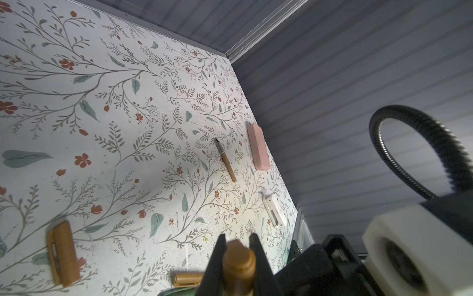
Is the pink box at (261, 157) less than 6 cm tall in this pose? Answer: yes
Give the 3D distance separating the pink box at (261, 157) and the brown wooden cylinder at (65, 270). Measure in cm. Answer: approximately 48.5 cm
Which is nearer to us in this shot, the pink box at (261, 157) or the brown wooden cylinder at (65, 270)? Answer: the brown wooden cylinder
